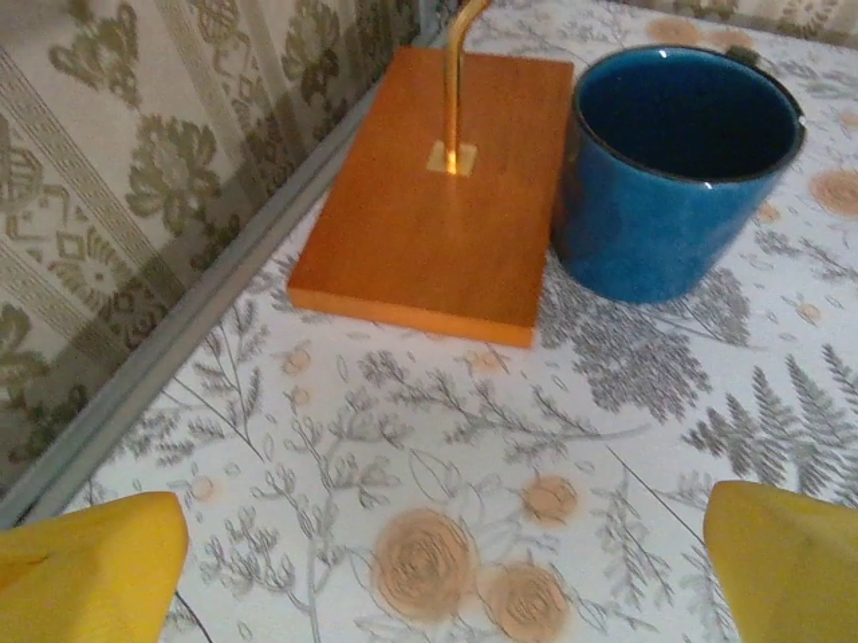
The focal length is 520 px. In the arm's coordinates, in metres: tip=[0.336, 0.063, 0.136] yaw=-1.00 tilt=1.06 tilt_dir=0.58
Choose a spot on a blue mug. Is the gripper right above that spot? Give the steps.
Blue mug: pixel (687, 134)
Going straight down, the gripper lands at: (447, 601)
Gap right in the image ≈ 0.119 m
Gap up in the image ≈ 0.190 m
Image right, in the arm's axes = (cos(yaw), sin(yaw)) = (cos(-1.00), sin(-1.00)) = (0.540, -0.841)
Image up, in the arm's axes = (-sin(yaw), cos(yaw)) = (0.841, 0.540)
Move = gap right · image right + gap up · image up = 0.119 · (0.540, -0.841) + 0.190 · (0.841, 0.540) = (0.224, 0.003) m
Target = tip + move = (0.336, 0.063) + (0.224, 0.003) = (0.560, 0.066) m
Length of the move = √(0.224² + 0.003²) = 0.224 m
Lined up (within 0.02 m)? 0.224 ≥ 0.02, so no
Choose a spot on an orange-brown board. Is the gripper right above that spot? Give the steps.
Orange-brown board: pixel (418, 248)
Going straight down, the gripper lands at: (447, 601)
Gap right in the image ≈ -0.011 m
Gap up in the image ≈ 0.155 m
Image right, in the arm's axes = (cos(yaw), sin(yaw)) = (cos(-1.00), sin(-1.00)) = (0.540, -0.841)
Image up, in the arm's axes = (-sin(yaw), cos(yaw)) = (0.841, 0.540)
Move = gap right · image right + gap up · image up = -0.011 · (0.540, -0.841) + 0.155 · (0.841, 0.540) = (0.124, 0.093) m
Target = tip + move = (0.336, 0.063) + (0.124, 0.093) = (0.460, 0.156) m
Length of the move = √(0.124² + 0.093²) = 0.155 m
Lined up (within 0.02 m)? 0.155 ≥ 0.02, so no
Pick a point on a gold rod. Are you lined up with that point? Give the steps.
Gold rod: pixel (453, 52)
Going straight down, the gripper lands at: (447, 601)
Gap right in the image ≈ 0.008 m
Gap up in the image ≈ 0.216 m
Image right, in the arm's axes = (cos(yaw), sin(yaw)) = (cos(-1.00), sin(-1.00)) = (0.540, -0.841)
Image up, in the arm's axes = (-sin(yaw), cos(yaw)) = (0.841, 0.540)
Move = gap right · image right + gap up · image up = 0.008 · (0.540, -0.841) + 0.216 · (0.841, 0.540) = (0.186, 0.110) m
Target = tip + move = (0.336, 0.063) + (0.186, 0.110) = (0.522, 0.173) m
Length of the move = √(0.186² + 0.110²) = 0.216 m
Lined up (within 0.02 m)? 0.216 ≥ 0.02, so no
